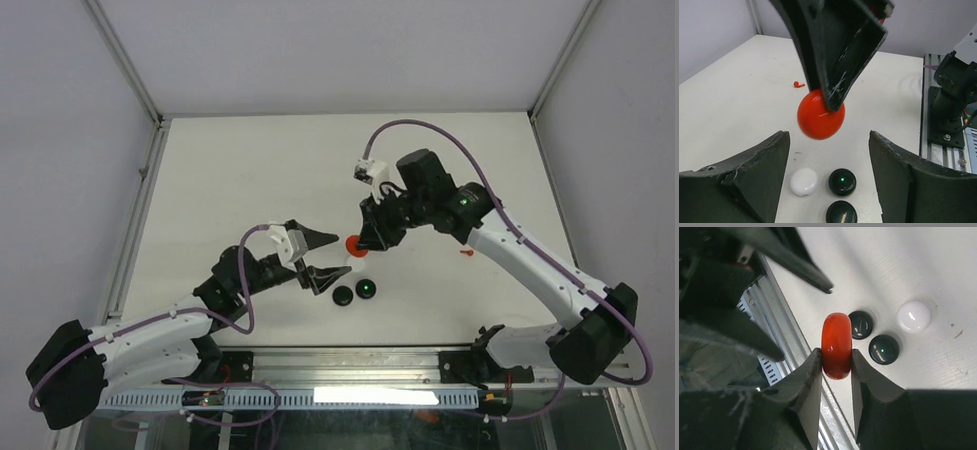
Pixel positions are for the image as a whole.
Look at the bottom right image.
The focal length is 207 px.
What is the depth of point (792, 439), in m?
0.06
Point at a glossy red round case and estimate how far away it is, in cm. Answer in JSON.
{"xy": [837, 345], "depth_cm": 13.1}
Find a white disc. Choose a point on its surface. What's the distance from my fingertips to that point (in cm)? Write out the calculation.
Where the fingertips would meet: at (837, 351), depth ≈ 14.9 cm
White disc: at (914, 316), depth ≈ 30.7 cm
Forward = object depth − fingertip depth = 30.7 − 14.9 = 15.8 cm
Right of the fingertips ≈ 11.3 cm
Down from the fingertips ≈ -3.4 cm
Distance = √(forward² + right² + down²) = √(15.8² + 11.3² + (-3.4)²) = 19.7 cm
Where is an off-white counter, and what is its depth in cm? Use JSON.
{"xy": [923, 246], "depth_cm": 31.3}
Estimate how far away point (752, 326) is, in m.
0.18
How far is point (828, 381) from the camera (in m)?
0.39
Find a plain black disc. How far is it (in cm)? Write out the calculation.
Location: (861, 324)
Edge pixels: (859, 310), (864, 338)
Apparent size = √((864 − 859)² + (338 − 310)²) = 28 px
Physical size ≈ 4.6 cm
Depth = focal length × physical size ÷ apparent size = 207 × 4.6 ÷ 28 = 34.0 cm
